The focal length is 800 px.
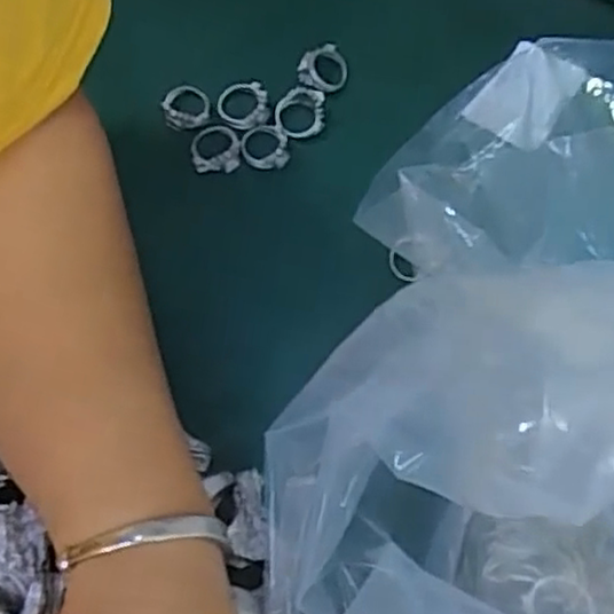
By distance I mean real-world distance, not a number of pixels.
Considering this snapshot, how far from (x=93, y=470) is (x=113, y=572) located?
0.032m

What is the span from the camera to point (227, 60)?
37.3 centimetres

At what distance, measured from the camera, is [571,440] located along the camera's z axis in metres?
0.256

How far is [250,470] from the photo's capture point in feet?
1.037

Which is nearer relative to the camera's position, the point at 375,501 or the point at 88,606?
the point at 88,606

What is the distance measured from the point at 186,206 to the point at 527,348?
0.172m

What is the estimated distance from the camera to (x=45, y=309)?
26.2 centimetres

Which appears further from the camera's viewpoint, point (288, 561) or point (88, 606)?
point (288, 561)

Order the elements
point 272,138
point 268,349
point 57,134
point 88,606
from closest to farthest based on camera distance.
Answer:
point 88,606 < point 57,134 < point 268,349 < point 272,138

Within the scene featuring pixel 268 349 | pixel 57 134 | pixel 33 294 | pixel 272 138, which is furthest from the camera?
pixel 272 138

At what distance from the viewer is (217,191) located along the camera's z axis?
1.184 feet

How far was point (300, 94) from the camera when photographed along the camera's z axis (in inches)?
14.50

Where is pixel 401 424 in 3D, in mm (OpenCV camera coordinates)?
(31, 38, 264)

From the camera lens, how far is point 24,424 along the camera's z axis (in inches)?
10.23

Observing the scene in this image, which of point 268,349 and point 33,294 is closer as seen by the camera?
point 33,294

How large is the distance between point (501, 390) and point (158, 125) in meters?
0.206

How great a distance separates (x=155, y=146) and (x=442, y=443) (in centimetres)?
19.4

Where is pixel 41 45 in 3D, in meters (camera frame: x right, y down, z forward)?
(-0.085, -0.084, 0.256)

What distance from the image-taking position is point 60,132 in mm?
293

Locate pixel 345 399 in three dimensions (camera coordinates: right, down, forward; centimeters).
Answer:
(1.3, 3.1, 26.8)

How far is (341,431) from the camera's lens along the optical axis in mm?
276

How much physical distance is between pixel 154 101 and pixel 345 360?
184mm

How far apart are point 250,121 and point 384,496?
0.184m
